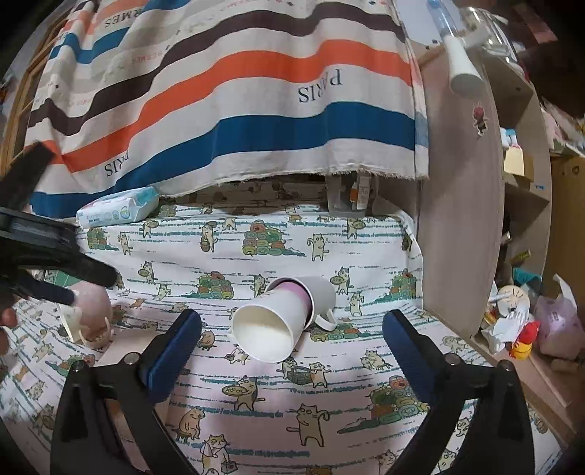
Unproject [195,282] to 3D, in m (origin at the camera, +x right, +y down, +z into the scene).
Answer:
(-0.190, 0.071, 0.407)

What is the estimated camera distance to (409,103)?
30.6 cm

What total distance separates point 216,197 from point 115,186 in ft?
0.954

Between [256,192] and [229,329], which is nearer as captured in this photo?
[229,329]

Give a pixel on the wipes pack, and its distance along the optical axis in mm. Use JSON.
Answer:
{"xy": [117, 208], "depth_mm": 350}

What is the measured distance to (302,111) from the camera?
0.366 metres

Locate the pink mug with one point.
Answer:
[93, 311]

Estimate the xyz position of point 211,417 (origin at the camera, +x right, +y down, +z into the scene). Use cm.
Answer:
(-7.5, 15.8, 15.2)

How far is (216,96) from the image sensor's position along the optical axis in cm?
31.7

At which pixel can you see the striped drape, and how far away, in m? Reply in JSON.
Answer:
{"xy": [238, 91], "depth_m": 0.304}

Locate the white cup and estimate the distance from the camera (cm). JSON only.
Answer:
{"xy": [271, 322], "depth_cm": 28.7}

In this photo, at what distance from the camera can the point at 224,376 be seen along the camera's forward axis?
0.698 feet

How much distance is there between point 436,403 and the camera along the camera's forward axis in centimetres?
4.8

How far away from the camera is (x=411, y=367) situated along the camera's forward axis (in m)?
0.073

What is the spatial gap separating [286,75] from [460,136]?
0.324 metres

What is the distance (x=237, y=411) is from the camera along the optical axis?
164mm

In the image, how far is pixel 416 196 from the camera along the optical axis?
401 millimetres

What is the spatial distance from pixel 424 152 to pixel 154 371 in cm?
43.4

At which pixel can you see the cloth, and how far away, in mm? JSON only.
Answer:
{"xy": [256, 402], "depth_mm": 178}

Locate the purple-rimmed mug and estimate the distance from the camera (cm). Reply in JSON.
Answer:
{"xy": [322, 292], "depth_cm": 33.0}

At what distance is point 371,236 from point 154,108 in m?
0.530

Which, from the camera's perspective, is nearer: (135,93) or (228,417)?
(228,417)

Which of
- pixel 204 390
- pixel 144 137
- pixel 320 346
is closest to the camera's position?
pixel 204 390
